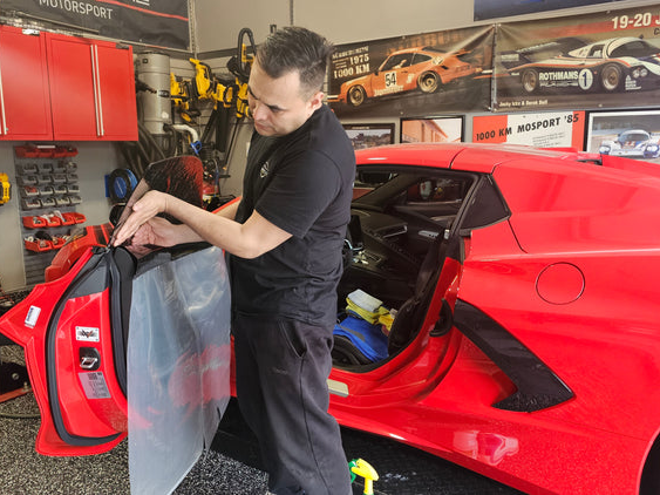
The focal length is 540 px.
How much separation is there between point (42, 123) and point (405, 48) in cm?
328

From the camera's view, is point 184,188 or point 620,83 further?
point 620,83

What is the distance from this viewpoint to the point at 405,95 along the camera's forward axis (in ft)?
16.9

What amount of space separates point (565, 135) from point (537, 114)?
284mm

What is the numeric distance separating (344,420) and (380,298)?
113 centimetres

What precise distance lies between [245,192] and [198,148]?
14.4 ft

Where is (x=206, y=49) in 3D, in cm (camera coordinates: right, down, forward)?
(-152, -244, 662)

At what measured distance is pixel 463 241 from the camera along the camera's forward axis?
5.77 ft

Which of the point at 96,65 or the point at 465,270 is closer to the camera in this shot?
the point at 465,270

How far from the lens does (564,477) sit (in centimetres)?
162

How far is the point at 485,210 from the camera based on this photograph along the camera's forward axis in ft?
5.81

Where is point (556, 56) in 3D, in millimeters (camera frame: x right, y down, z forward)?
(1786, -1508, 4383)

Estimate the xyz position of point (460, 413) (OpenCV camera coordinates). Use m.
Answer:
(0.41, 0.52, 1.72)

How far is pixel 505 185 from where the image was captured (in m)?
1.77

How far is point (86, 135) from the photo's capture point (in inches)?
188

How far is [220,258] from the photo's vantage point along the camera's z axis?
1.96 m

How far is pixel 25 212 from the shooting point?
4.93 metres

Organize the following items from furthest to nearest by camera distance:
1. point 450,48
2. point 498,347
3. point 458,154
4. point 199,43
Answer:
point 199,43
point 450,48
point 458,154
point 498,347

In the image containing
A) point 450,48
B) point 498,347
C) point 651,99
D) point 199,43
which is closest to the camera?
point 498,347

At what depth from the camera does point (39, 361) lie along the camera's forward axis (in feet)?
5.01

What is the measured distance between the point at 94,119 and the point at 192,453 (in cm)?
392

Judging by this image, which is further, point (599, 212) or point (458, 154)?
point (458, 154)

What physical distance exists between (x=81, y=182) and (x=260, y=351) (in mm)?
4621
